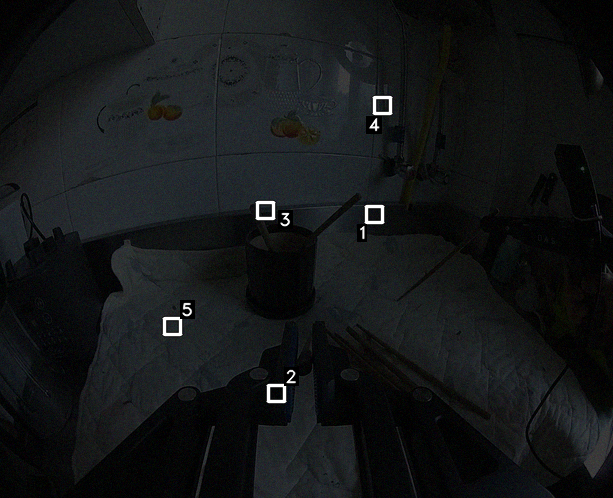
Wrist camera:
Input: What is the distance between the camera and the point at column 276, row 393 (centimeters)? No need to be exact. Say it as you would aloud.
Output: Seven centimetres.
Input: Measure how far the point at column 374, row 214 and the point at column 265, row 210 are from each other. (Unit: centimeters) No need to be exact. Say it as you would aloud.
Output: Twenty-five centimetres.
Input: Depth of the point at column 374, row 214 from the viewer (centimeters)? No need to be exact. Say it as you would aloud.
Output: Fifty-two centimetres.
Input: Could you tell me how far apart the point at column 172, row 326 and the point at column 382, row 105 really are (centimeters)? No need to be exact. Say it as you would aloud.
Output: Sixty centimetres.
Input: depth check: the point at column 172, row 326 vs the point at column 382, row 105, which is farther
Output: The point at column 382, row 105.
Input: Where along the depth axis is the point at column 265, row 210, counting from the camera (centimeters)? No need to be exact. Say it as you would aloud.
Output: Forty-four centimetres.
